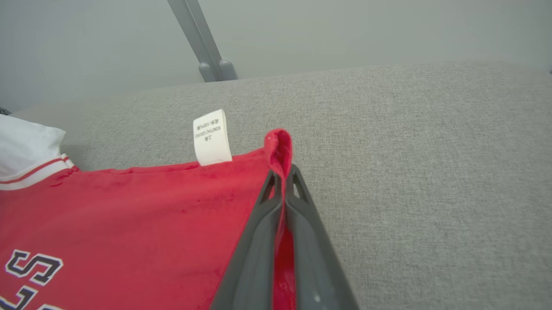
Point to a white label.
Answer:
(211, 137)

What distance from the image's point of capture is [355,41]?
545 mm

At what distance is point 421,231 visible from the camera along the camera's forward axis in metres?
0.147

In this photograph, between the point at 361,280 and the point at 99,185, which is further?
the point at 99,185

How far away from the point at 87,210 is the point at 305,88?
266 millimetres

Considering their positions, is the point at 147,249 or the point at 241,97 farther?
the point at 241,97

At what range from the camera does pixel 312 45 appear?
0.565 meters

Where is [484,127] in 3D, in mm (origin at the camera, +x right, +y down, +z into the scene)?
(192, -26, 192)

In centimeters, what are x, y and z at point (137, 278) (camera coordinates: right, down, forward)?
(-10.3, 9.1, 15.3)

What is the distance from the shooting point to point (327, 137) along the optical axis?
0.211 metres

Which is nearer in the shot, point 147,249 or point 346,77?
point 147,249

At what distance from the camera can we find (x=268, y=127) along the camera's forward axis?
0.233 metres

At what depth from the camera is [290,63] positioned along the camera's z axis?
61.3cm

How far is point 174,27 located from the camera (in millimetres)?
563

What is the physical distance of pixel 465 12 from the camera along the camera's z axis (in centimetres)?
46.4

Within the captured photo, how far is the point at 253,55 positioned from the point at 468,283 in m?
0.629

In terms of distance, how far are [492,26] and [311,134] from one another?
0.613 m

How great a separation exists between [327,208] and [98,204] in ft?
0.684
